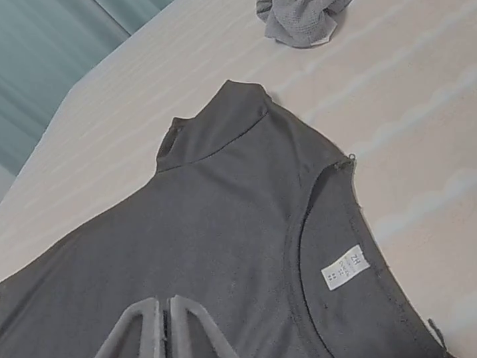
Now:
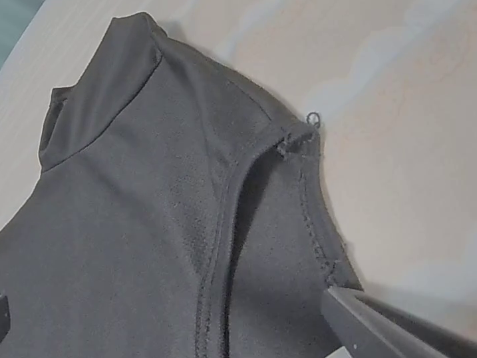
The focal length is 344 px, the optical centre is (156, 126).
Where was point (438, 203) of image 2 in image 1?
[399, 193]
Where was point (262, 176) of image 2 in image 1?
[324, 178]
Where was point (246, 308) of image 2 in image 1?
[311, 233]
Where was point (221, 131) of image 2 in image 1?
[306, 156]
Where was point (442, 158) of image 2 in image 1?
[403, 177]
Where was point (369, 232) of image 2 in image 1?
[369, 203]
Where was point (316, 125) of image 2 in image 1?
[352, 159]
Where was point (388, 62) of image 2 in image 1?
[389, 137]
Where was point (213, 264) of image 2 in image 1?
[296, 214]
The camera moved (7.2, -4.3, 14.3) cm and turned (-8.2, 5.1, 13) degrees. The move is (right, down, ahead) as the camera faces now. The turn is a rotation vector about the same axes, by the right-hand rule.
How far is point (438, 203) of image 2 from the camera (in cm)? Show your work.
In image 1: (399, 193)
Lens distortion: too large to triangulate
Depth ~ 8.0 cm
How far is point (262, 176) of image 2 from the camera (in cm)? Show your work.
In image 1: (324, 178)
Lens distortion: too large to triangulate
Depth ~ 12.1 cm
